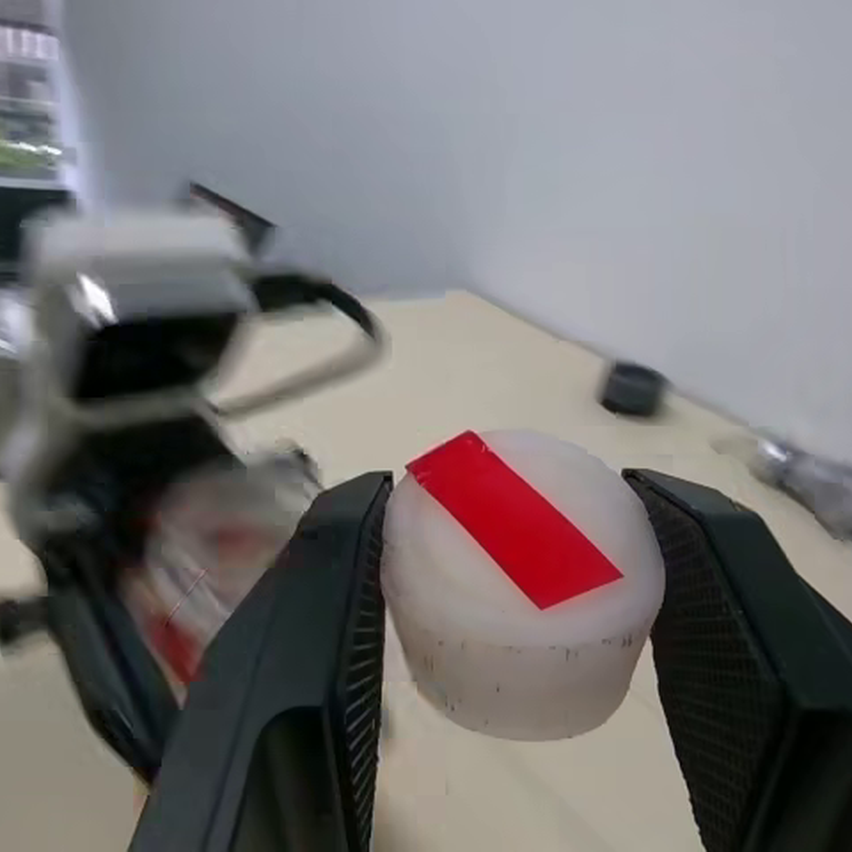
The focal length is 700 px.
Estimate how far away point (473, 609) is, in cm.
7.9
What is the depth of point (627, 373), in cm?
66.2
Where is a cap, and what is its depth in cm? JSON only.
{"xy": [520, 577], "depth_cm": 7.9}
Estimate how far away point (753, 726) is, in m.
0.064
